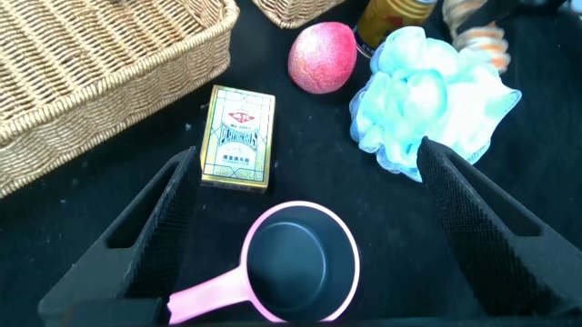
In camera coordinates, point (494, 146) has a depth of 0.37 metres.
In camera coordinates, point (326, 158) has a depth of 0.30 metres.
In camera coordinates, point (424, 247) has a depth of 0.29 metres.
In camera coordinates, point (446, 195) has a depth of 0.10 metres.
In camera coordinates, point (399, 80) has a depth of 0.26 metres.
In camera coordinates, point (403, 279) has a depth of 0.27 metres.
